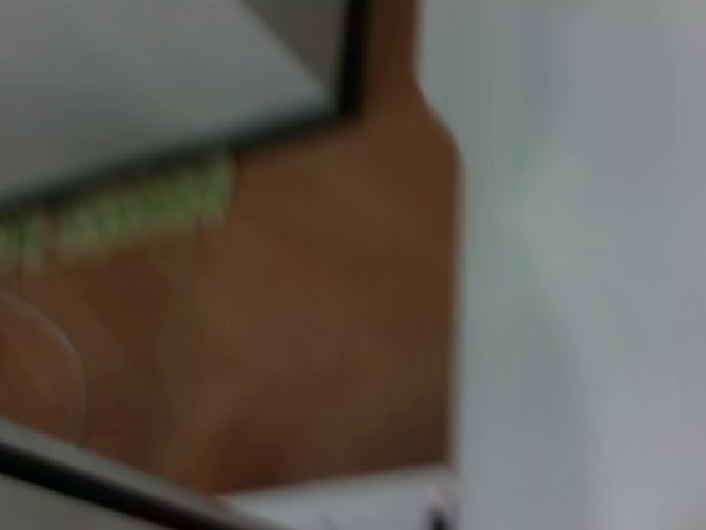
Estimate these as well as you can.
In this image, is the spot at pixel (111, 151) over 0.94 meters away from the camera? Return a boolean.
true
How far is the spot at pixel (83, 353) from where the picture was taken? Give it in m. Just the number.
1.61
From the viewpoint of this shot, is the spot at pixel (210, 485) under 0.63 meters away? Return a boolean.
false
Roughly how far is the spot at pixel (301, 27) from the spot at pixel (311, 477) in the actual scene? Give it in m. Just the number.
0.64
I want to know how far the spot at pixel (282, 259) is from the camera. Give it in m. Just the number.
1.48
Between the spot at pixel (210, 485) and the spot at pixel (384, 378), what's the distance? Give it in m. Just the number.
0.28
